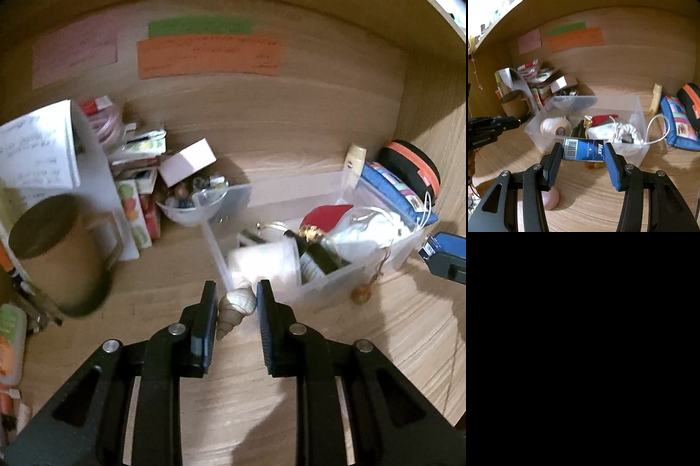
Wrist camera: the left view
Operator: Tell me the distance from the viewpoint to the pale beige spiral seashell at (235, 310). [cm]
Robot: Approximately 11.5 centimeters.
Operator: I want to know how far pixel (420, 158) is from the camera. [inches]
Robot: Approximately 11.3 inches.
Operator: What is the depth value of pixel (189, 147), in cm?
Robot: Approximately 25.9 centimeters.
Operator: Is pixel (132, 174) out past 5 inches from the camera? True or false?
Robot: True.
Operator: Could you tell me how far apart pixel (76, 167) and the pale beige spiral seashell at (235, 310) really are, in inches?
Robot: Approximately 6.0 inches.
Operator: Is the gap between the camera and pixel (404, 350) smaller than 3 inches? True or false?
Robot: False.
